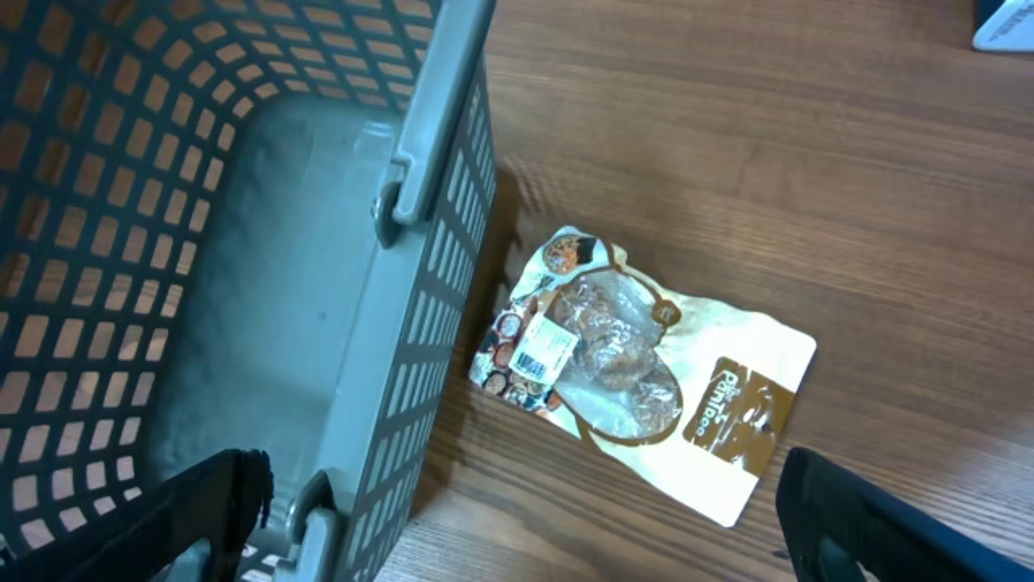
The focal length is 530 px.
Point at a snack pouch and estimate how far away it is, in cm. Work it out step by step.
Location: (663, 372)
Edges: (513, 290), (778, 438)
Size in pixels = √((778 - 513)² + (438 - 290)²) = 304 px
Real size ≈ 22.8 cm
Distance from the camera = focal length · real size / size in pixels = 530 · 22.8 / 304 = 39.8 cm
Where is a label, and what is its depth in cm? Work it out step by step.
Location: (546, 345)
Edges: (528, 379), (557, 325)
Size in pixels = √((557 - 528)² + (379 - 325)²) = 61 px
Real size ≈ 4.8 cm
Distance from the camera = focal length · real size / size in pixels = 530 · 4.8 / 61 = 41.7 cm
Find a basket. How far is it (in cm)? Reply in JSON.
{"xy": [231, 309], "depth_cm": 44.6}
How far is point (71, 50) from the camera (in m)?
0.318
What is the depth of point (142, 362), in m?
0.413
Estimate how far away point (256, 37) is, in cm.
38.0
